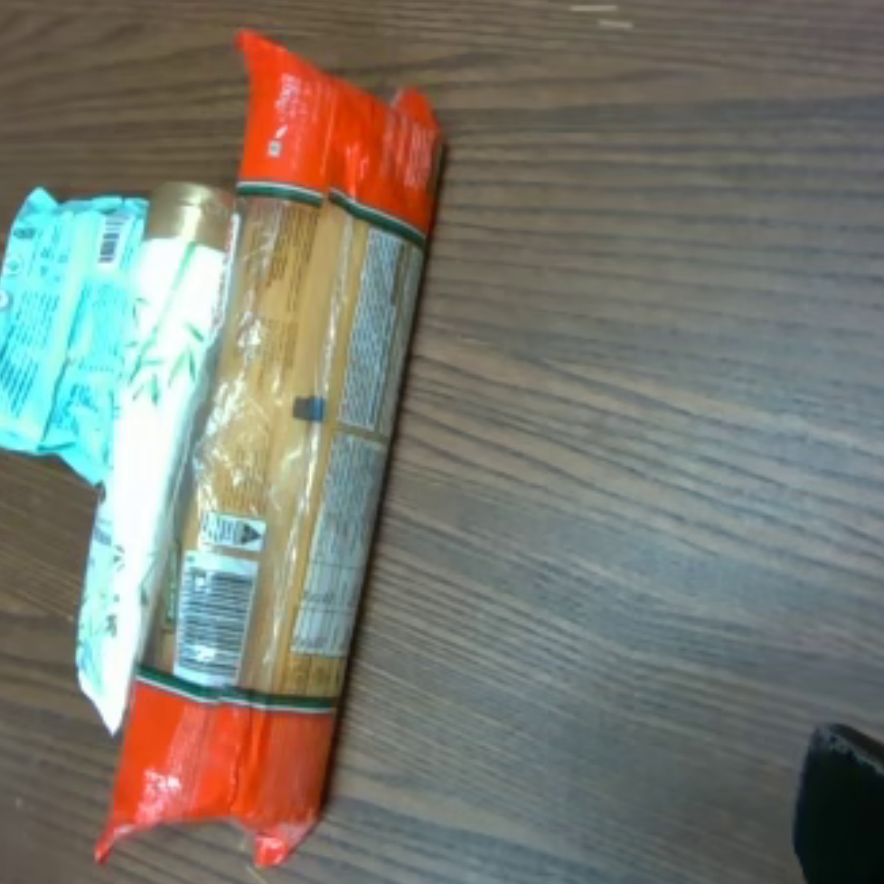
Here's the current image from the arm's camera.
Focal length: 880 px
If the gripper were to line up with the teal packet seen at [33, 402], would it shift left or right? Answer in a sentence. Measured against the claw, the teal packet seen at [33, 402] lies left.
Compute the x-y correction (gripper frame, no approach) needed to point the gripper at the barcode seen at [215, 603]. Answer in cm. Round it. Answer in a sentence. The in-plane displacement from the gripper axis to the barcode seen at [215, 603] amounts to 5 cm to the left and 10 cm down.
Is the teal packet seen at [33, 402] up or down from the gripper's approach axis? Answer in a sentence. To aim directly at the teal packet seen at [33, 402], the end effector must shift, in its own frame, down.
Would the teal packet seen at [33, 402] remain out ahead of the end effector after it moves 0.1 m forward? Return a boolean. True
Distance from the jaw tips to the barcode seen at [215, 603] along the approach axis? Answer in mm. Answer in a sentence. Only counting the approach direction, the barcode seen at [215, 603] is forward of the fingertip plane by 184 mm.
